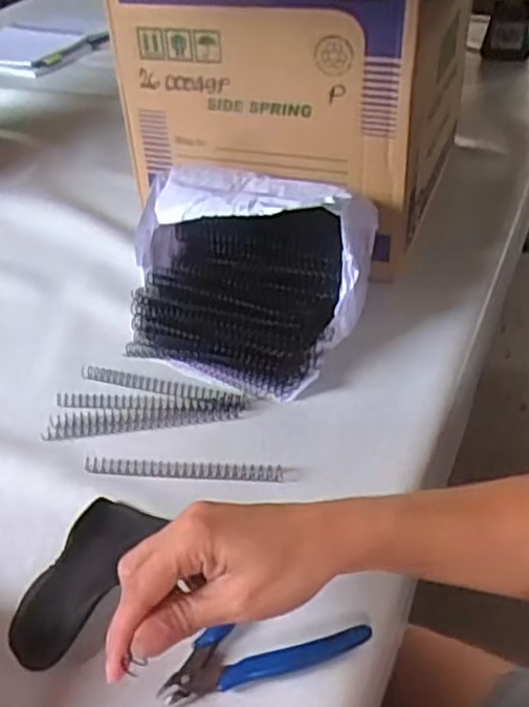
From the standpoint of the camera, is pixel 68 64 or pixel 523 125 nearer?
pixel 523 125

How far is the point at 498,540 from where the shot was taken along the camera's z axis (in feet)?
1.195

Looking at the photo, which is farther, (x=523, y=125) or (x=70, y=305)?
(x=523, y=125)

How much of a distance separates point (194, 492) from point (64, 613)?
0.124m

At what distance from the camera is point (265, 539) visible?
33.6 cm

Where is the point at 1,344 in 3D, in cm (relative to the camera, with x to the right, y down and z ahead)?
(-24.8, -0.8, 65.2)

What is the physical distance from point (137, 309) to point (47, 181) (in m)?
0.361

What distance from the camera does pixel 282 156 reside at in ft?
2.078

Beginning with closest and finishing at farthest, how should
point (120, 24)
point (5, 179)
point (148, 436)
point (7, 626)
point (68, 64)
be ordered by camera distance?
point (7, 626) → point (148, 436) → point (120, 24) → point (5, 179) → point (68, 64)

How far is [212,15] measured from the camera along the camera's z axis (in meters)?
0.576

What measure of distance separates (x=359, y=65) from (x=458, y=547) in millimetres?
383

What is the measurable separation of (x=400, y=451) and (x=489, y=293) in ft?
0.655

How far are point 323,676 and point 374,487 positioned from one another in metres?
0.152

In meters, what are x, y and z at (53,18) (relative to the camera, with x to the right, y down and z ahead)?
(-0.384, -0.610, 1.268)

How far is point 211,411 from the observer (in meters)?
0.563

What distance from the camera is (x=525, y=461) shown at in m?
1.660

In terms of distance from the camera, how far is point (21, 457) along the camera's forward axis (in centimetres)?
53.7

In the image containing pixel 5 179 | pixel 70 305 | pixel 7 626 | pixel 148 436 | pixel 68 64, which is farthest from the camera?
pixel 68 64

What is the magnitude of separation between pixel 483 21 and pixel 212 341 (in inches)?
33.68

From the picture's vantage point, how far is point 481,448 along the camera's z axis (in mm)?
1659

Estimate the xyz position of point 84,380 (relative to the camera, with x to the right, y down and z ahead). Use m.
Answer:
(-0.155, 0.023, 0.596)

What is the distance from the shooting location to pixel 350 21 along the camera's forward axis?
53.8 centimetres

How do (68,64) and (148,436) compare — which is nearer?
(148,436)
